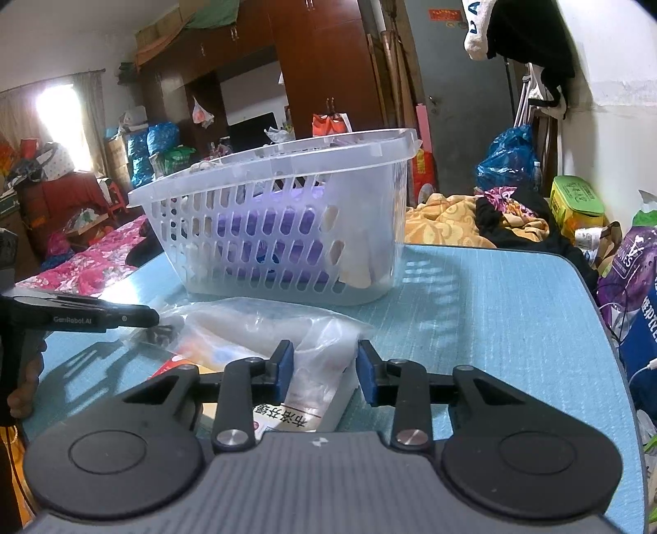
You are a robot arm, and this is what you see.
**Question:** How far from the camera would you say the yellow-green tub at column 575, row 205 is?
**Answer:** approximately 0.74 m

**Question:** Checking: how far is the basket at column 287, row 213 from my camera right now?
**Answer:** approximately 0.23 m

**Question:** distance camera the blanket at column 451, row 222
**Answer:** approximately 0.99 m

